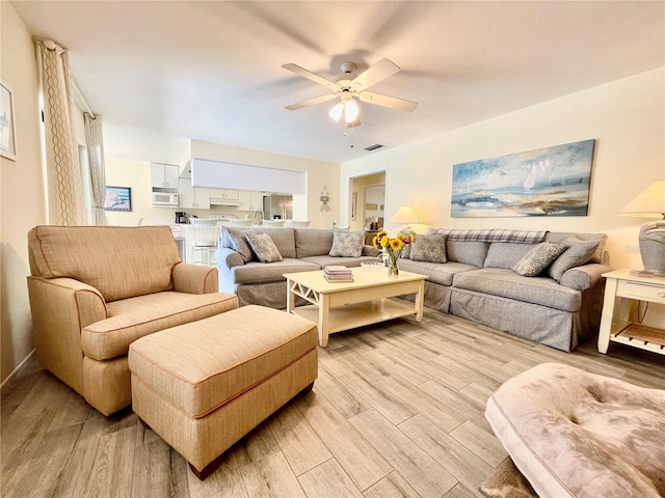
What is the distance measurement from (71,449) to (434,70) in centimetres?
337

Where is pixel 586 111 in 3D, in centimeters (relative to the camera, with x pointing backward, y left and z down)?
(-265, -252, -137)

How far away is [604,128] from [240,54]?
339cm

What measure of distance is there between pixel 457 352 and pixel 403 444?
42.2 inches

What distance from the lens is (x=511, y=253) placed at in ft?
9.80

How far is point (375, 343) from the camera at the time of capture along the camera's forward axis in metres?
2.17

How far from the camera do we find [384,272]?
267cm

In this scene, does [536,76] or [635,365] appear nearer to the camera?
[635,365]

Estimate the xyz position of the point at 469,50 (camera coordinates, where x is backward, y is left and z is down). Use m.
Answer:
(-2.08, -1.06, -1.55)

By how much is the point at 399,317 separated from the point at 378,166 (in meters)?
3.38

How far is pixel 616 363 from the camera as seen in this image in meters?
1.93

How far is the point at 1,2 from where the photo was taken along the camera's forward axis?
1.65 m

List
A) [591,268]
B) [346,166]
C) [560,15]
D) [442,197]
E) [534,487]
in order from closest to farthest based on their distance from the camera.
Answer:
[534,487]
[560,15]
[591,268]
[442,197]
[346,166]

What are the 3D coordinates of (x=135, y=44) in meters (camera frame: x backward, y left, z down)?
(-2.09, 1.54, -1.61)

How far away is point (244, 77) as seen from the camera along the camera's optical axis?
2518 mm

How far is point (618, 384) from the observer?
102cm

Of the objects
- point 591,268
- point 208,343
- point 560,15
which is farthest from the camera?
point 591,268

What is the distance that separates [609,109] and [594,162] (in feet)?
1.57

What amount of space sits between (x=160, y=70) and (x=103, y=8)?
0.67m

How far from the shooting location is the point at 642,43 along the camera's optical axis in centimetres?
195

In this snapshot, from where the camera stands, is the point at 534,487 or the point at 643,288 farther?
the point at 643,288

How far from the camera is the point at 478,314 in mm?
2617

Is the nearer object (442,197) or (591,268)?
(591,268)
